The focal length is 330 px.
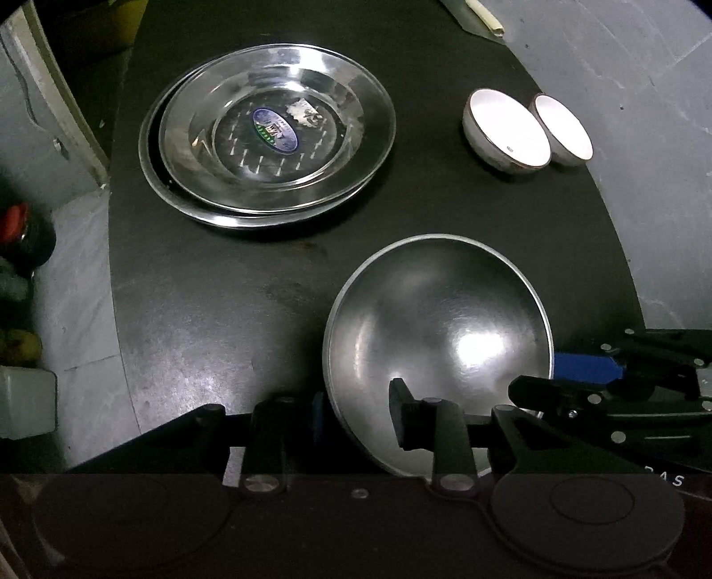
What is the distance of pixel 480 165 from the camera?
0.854 ft

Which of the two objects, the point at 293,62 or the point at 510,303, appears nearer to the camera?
the point at 510,303

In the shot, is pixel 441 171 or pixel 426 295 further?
pixel 441 171

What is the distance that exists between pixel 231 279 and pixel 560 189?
12.68 inches

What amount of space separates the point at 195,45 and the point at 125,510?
1.161 ft

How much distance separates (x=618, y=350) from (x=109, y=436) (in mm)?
1124

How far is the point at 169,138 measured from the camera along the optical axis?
16.4 centimetres

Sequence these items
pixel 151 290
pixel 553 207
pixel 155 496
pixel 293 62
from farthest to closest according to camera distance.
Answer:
1. pixel 553 207
2. pixel 293 62
3. pixel 151 290
4. pixel 155 496

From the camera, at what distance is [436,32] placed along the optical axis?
300 mm

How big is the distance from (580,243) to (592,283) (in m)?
0.04

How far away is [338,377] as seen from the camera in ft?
0.51

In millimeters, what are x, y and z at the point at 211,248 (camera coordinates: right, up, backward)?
(-92, 36, -190)

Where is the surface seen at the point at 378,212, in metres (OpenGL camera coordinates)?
(0.013, 0.065, -0.224)

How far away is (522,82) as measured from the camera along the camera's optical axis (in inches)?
12.68

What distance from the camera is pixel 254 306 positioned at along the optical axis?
191mm

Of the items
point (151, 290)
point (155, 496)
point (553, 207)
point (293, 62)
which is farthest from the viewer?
point (553, 207)

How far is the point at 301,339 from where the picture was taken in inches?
7.64

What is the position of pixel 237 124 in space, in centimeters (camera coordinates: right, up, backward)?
(-8.5, 12.6, -19.6)

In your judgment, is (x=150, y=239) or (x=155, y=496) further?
(x=150, y=239)

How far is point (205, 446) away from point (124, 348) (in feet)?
0.46

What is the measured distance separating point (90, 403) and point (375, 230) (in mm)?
1028

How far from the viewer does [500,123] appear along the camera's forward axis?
0.25m

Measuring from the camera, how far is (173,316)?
0.18 meters
